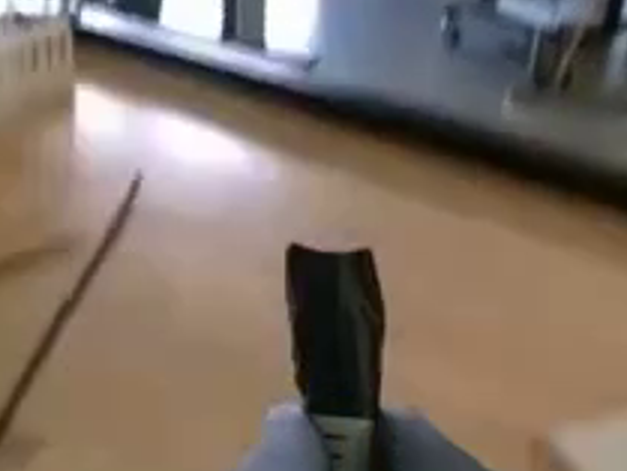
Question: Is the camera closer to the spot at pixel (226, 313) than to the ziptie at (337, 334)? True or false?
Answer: false

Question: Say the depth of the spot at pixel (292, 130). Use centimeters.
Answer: Depth: 61.4cm.

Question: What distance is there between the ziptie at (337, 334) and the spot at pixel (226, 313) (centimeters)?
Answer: ~33.3cm

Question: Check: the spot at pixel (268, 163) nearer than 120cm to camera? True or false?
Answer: true

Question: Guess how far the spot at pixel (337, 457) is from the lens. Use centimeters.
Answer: The depth is 9.0cm.

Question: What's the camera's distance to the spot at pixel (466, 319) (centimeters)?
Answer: Around 43.6cm.

